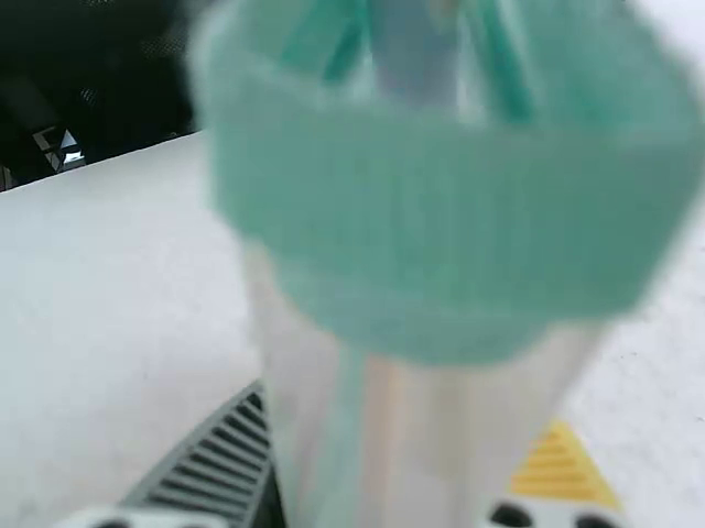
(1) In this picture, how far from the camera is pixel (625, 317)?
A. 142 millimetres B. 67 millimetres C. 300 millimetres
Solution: C. 300 millimetres
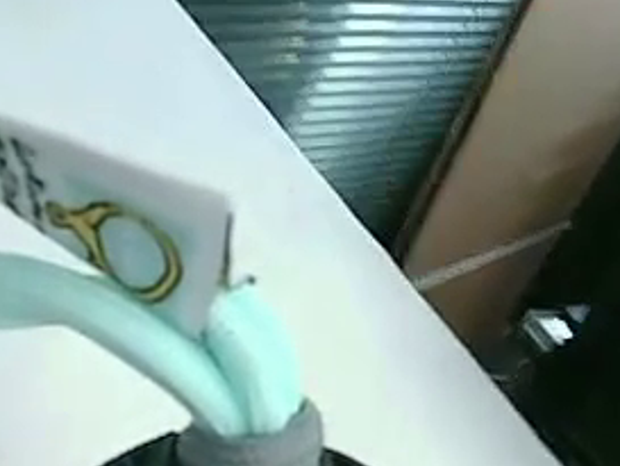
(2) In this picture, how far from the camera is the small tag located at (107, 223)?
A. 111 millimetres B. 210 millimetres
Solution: A. 111 millimetres
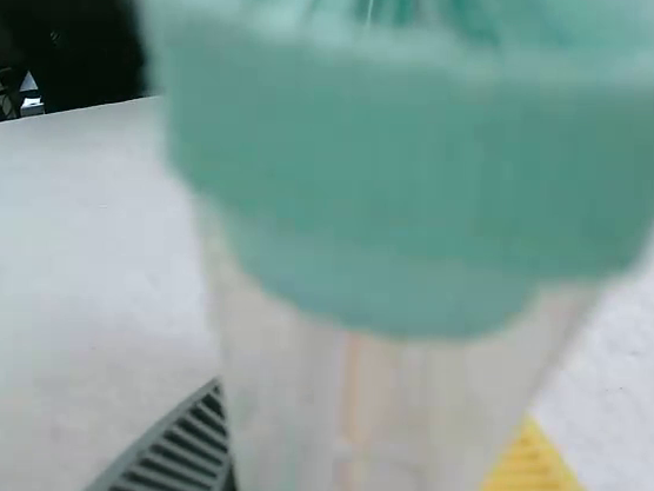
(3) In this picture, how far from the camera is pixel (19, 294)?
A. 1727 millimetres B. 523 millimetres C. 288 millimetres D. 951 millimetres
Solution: C. 288 millimetres
